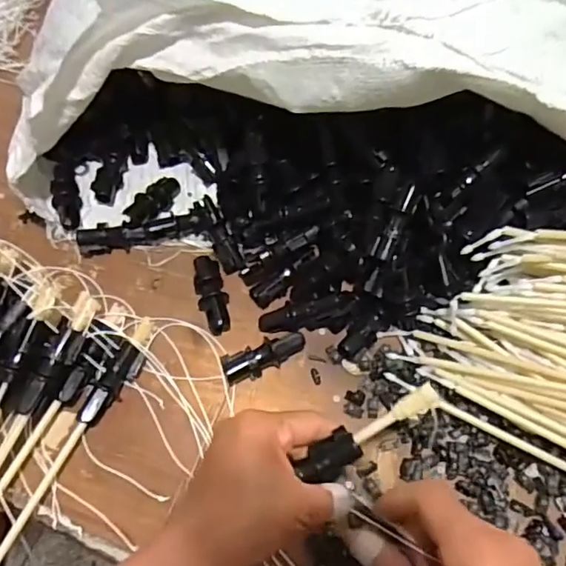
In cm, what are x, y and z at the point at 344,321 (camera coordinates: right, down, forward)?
(4.9, 3.0, 42.8)

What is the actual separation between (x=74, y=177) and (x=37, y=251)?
3.15 inches

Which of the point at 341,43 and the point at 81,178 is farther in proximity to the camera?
the point at 81,178

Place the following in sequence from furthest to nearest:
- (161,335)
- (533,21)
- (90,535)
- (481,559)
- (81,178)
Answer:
1. (81,178)
2. (161,335)
3. (90,535)
4. (533,21)
5. (481,559)

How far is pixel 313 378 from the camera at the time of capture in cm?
42.9

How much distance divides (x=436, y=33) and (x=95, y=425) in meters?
0.359

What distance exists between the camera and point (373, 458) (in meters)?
0.401

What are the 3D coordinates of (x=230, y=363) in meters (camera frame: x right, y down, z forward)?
(-0.040, 0.061, 0.412)

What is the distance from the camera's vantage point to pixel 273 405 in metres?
0.419

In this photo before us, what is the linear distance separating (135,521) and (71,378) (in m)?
0.113

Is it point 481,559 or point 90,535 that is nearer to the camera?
point 481,559

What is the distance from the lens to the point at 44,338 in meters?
0.401

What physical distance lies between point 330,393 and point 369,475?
66 millimetres

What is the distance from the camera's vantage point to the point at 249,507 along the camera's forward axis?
27.1 centimetres

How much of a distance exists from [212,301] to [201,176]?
0.432 feet

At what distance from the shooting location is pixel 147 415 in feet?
1.355

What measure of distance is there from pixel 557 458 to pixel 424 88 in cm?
27.6

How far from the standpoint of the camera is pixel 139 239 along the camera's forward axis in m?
0.464

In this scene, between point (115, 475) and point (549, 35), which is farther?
point (115, 475)

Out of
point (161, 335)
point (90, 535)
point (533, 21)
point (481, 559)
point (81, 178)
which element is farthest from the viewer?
point (81, 178)

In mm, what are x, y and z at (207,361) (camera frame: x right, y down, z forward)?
(-61, 63, 434)

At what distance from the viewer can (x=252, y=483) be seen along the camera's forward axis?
27.8 cm

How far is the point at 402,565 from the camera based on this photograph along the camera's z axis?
0.931 feet
